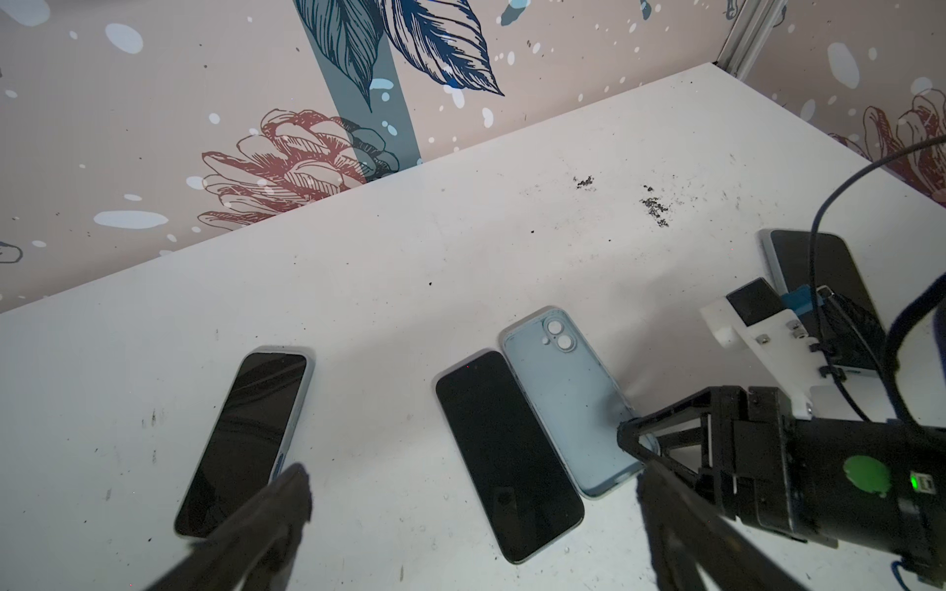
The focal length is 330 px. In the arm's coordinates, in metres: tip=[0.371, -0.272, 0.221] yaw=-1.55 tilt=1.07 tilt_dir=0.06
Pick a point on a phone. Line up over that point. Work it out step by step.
Phone: at (506, 456)
Where the gripper would land: (486, 513)
Error right in the image ≈ 0.018 m
Error up in the image ≈ 0.038 m
Image right, in the arm's axes = (cos(yaw), sin(yaw)) = (cos(-1.55), sin(-1.55)) = (0.021, -1.000)
Image up, in the arm's axes = (-sin(yaw), cos(yaw)) = (1.000, 0.021)
Move = error right × image right + error up × image up = 0.018 × (0.021, -1.000) + 0.038 × (1.000, 0.021) = (0.038, -0.017) m
New position = tip + move = (0.371, -0.272) + (0.038, -0.017) = (0.409, -0.289) m
Length of the move = √(0.038² + (-0.017)²) = 0.042 m
Lined up already (within 0.02 m)? 0.042 ≥ 0.02, so no
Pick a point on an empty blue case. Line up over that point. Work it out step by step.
Empty blue case: at (568, 404)
Where the gripper would land: (486, 513)
Error right in the image ≈ 0.077 m
Error up in the image ≈ 0.077 m
Image right, in the arm's axes = (cos(yaw), sin(yaw)) = (cos(-1.55), sin(-1.55)) = (0.021, -1.000)
Image up, in the arm's axes = (-sin(yaw), cos(yaw)) = (1.000, 0.021)
Move = error right × image right + error up × image up = 0.077 × (0.021, -1.000) + 0.077 × (1.000, 0.021) = (0.079, -0.075) m
New position = tip + move = (0.371, -0.272) + (0.079, -0.075) = (0.450, -0.347) m
Length of the move = √(0.079² + (-0.075)²) = 0.109 m
Lined up already (within 0.02 m)? 0.109 ≥ 0.02, so no
